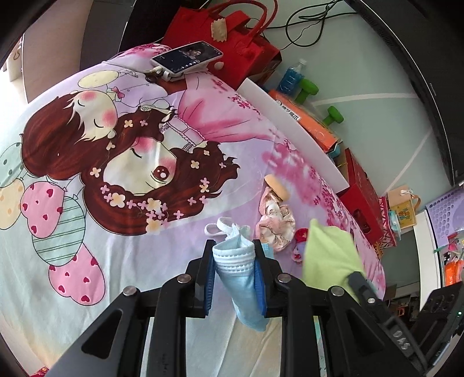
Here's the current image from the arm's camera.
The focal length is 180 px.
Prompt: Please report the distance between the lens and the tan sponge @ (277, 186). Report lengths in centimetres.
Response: 25.4 centimetres

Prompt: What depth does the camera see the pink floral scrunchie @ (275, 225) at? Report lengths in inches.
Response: 9.0 inches

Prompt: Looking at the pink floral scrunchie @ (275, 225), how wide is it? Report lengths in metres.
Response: 0.068 metres

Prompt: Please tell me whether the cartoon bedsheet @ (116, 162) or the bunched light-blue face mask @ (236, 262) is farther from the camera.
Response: the cartoon bedsheet

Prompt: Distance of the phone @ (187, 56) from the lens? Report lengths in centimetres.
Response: 27.0 centimetres

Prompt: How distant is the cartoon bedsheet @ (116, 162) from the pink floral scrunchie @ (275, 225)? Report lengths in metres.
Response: 0.213 metres

